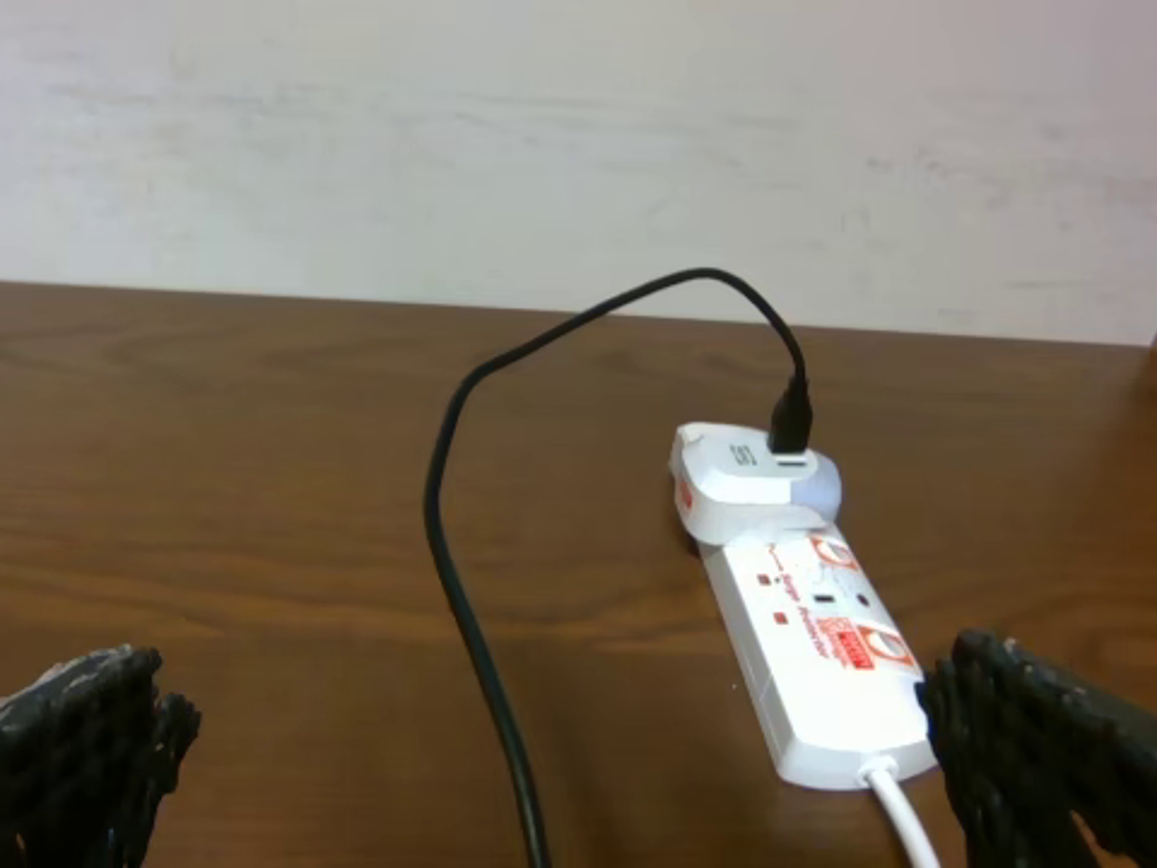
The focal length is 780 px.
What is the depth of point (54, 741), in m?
0.076
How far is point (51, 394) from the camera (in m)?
0.464
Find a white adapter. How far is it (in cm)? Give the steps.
Pixel: (825, 654)
Endpoints: (737, 428), (873, 784)
Span in the image = √((873 − 737)² + (784 − 428)²) = 381 px
Real span ≈ 15.5 cm
Depth = focal length × real span / span in the image = 780 × 15.5 / 381 = 31.7 cm
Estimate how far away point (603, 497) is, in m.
0.408
